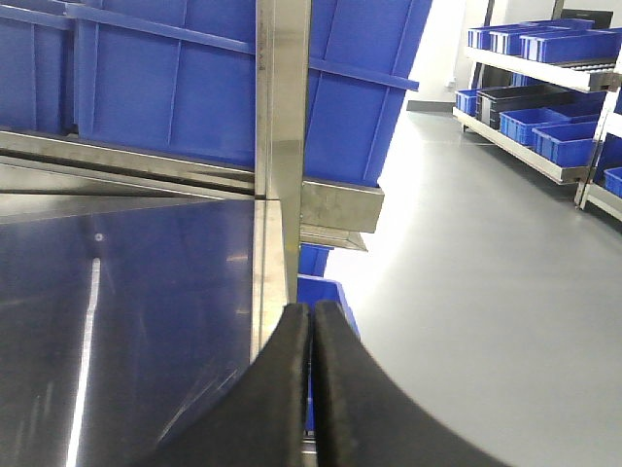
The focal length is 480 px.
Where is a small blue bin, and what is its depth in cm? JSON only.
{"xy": [35, 31], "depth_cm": 63.3}
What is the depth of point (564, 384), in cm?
149.6
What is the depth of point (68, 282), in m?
0.433
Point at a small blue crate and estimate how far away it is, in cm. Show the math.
Pixel: (567, 145)
Edge pixels: (534, 144), (593, 144)
Size in pixels = 593 - 534 = 59 px
Physical size ≈ 35.0 cm
Depth = focal length · physical size / size in pixels = 480 · 35.0 / 59 = 284.7 cm
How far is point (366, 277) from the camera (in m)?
2.015
